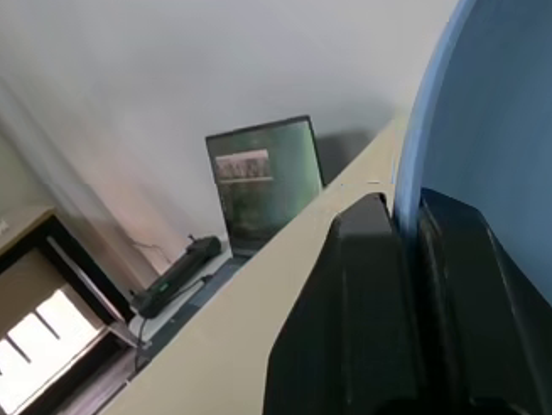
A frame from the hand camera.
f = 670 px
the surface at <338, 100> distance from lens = 911 millimeters
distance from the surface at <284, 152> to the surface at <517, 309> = 885 millimeters
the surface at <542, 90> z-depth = 128 millimeters
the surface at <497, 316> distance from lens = 69 millimeters
